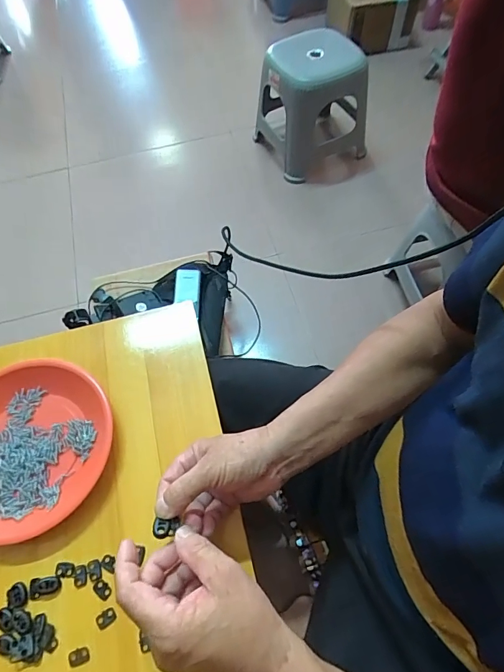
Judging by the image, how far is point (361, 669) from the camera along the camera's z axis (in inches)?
16.71

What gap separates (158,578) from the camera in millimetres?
330

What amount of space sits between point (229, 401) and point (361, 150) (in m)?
1.275

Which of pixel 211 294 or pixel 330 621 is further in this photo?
pixel 211 294

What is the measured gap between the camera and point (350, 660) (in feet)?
1.404

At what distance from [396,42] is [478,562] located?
2.186m

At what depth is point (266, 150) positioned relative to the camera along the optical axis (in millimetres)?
1532

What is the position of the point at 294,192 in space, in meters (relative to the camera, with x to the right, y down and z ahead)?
(0.154, -0.518, 1.456)

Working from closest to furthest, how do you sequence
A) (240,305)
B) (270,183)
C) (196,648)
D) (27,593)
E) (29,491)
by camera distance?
(196,648)
(27,593)
(29,491)
(240,305)
(270,183)

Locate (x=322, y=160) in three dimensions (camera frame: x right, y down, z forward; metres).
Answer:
(0.244, -0.610, 1.405)

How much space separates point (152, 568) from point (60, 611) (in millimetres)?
136

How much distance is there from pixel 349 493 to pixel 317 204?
1203mm

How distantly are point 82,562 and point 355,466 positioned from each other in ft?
0.988

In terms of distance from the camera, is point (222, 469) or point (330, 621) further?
point (330, 621)

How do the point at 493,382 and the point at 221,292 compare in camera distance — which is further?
the point at 221,292

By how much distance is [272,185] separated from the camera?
1480 millimetres

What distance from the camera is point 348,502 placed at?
44.6cm

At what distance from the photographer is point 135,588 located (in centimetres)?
29.7

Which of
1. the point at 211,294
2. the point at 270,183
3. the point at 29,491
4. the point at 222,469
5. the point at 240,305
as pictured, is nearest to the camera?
the point at 222,469

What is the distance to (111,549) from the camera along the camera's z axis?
0.410 metres

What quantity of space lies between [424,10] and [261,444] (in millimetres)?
2341

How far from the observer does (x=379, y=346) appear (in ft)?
1.341

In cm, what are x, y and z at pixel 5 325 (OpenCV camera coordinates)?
(-71.5, -3.0, 117.2)
